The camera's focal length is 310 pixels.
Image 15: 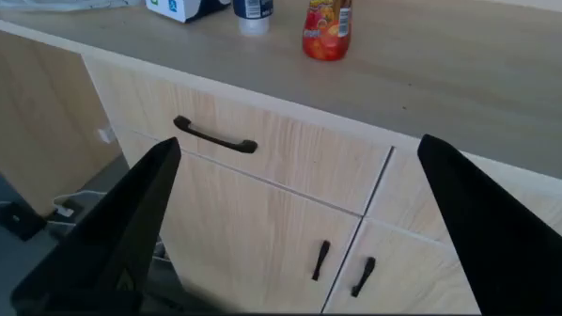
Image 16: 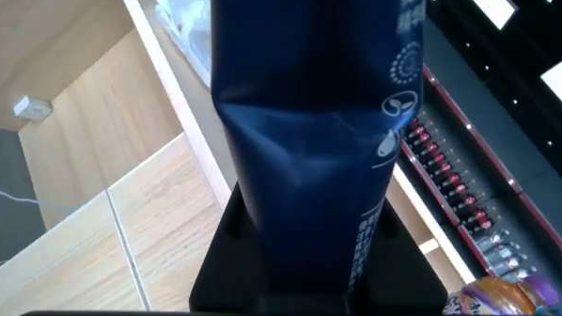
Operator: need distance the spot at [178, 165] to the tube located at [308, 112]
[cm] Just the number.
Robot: 31.5
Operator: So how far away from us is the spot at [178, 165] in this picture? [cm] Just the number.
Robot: 34.3
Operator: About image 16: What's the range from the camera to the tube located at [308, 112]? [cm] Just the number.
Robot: 5.2
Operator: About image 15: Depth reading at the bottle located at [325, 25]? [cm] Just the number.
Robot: 38.6
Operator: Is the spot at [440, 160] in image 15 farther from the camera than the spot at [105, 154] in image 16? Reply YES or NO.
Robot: NO.
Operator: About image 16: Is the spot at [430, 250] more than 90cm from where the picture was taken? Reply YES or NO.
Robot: NO.
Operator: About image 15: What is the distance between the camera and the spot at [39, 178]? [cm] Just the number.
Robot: 126.0
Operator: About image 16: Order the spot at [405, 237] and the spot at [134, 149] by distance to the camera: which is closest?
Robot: spot at [405, 237]
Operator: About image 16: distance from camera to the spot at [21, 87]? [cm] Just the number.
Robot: 106.2
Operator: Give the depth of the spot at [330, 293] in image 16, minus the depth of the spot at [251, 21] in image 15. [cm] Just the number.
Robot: -37.7
